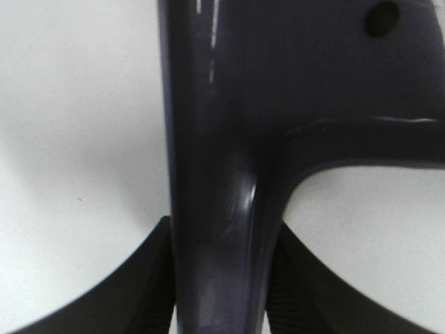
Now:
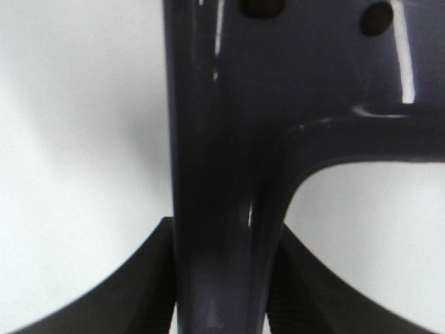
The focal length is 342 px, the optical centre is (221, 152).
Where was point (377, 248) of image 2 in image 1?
hidden
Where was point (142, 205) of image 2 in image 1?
[11, 270]
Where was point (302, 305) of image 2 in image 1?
on the gripper
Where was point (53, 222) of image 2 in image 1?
out of view
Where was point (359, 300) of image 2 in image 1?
on the gripper
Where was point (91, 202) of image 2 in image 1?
out of view
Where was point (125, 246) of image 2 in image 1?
[14, 311]
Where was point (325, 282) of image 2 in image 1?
on the gripper
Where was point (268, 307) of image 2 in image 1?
on the gripper
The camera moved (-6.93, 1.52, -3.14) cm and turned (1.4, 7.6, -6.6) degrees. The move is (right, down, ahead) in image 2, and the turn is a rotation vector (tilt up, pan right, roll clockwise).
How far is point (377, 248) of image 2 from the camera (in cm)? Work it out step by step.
Same point in image 1: hidden, so can't triangulate
Depth: about 16.3 cm
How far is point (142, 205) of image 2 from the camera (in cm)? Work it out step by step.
Same point in image 1: (11, 270)
Lens distortion: small
Corrected for the turn = (11, 270) rotated by (-1.4, -7.6, 6.6) degrees = (-74, 261)
Parallax in x = -74 - 142 = -216 px
Pixels from centre = -74 - 221 = -295 px
Depth = (focal length * move right - pixels from centre * move ahead) / parallax = (342 * (-6.93) - (-295) * (-3.14)) / (-216) = (-2370.06 - 926.3) / (-216) = -3296.36 / (-216) = 15.3 cm
